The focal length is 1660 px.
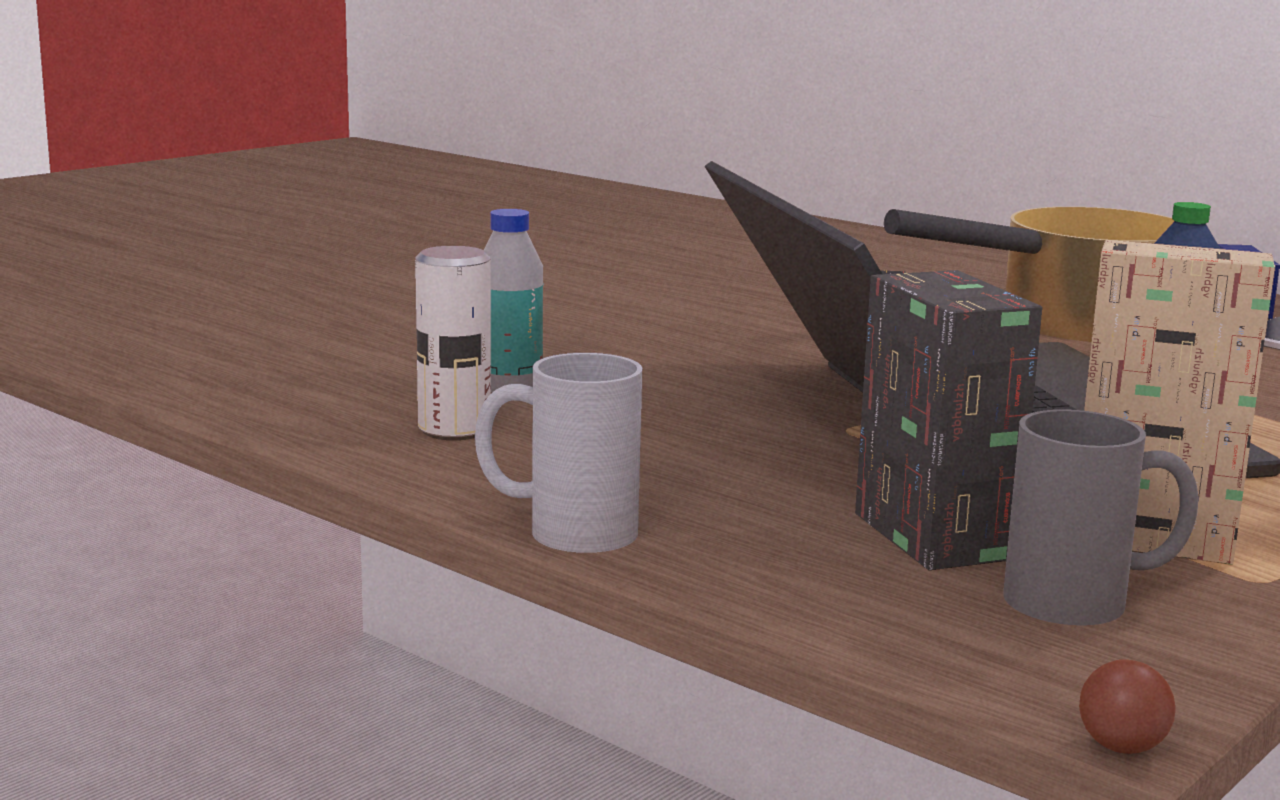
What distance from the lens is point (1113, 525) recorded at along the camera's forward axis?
90.4cm

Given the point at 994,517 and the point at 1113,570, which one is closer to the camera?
the point at 1113,570

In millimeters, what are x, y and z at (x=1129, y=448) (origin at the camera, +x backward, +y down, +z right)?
(-894, 26, 264)

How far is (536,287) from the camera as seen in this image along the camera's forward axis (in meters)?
1.299

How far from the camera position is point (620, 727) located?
250.5cm

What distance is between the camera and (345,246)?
183.0 centimetres

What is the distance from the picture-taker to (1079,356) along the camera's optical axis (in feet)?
4.640

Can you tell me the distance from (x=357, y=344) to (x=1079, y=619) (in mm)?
737

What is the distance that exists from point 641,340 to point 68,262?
0.649 m

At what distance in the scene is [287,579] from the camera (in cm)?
309.0

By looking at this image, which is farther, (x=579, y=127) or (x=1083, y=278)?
(x=579, y=127)

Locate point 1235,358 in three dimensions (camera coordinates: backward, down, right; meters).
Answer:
(-0.973, -0.024, 0.350)

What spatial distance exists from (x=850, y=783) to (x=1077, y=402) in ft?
3.540

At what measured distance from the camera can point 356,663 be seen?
276.5cm

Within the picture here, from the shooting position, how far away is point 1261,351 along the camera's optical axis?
96.7cm

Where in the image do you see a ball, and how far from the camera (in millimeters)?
(1127,706), 760 millimeters

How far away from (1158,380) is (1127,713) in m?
0.291

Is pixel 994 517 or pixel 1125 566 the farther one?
pixel 994 517
